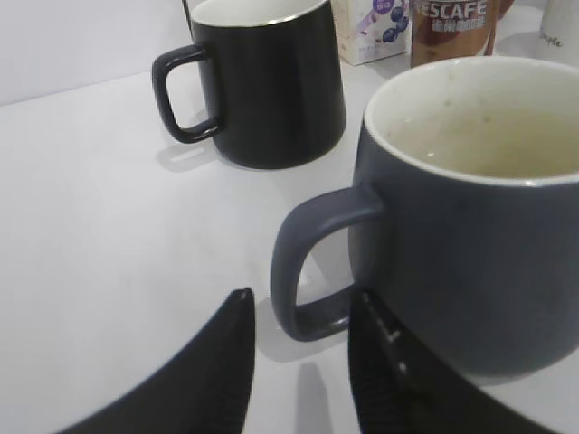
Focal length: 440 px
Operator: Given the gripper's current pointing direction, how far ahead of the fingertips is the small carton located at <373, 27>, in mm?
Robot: 301 millimeters
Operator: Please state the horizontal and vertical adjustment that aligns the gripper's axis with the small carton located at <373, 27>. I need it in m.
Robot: Right by 0.065 meters, up by 0.074 meters
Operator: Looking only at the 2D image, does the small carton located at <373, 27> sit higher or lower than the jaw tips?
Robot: Higher
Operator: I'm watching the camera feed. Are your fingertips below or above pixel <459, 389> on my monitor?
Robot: Above
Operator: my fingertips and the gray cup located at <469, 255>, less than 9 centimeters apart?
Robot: Yep
